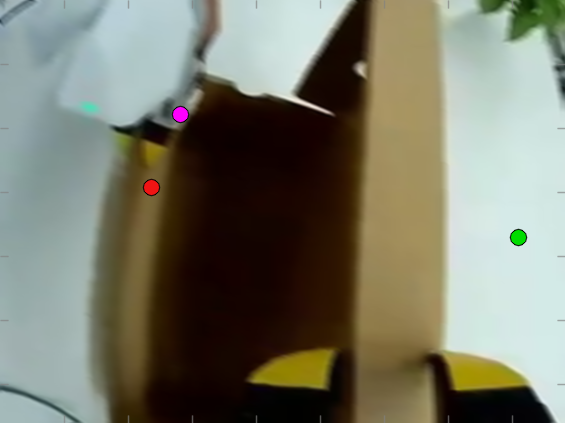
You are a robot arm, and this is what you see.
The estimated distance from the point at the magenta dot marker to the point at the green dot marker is 582 mm.
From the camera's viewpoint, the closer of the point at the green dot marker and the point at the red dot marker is the point at the red dot marker.
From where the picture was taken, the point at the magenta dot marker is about 250 mm away.
